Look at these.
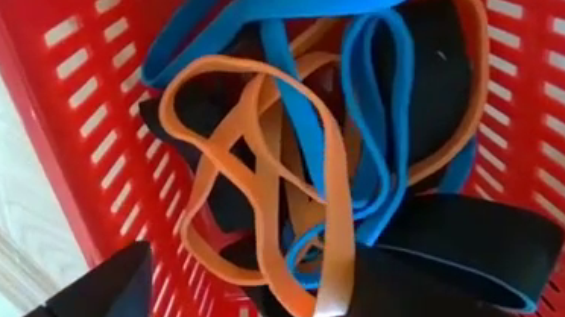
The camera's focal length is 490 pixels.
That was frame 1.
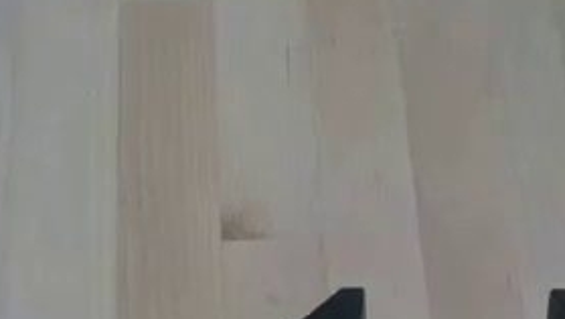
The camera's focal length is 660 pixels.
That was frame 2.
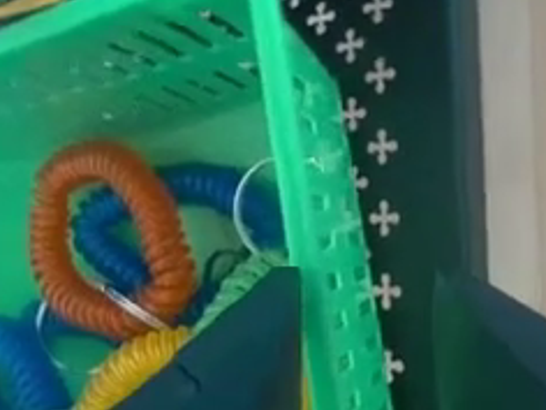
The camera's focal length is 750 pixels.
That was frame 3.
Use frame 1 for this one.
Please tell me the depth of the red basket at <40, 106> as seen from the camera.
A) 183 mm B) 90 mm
B

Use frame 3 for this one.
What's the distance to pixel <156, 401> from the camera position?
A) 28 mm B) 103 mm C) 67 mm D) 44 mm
C

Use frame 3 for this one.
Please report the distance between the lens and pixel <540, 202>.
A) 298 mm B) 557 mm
A

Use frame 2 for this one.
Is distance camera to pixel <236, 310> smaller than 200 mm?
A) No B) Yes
A

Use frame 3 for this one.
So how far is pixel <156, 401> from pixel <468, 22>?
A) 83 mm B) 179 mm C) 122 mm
C

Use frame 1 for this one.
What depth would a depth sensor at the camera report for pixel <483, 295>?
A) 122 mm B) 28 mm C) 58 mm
A

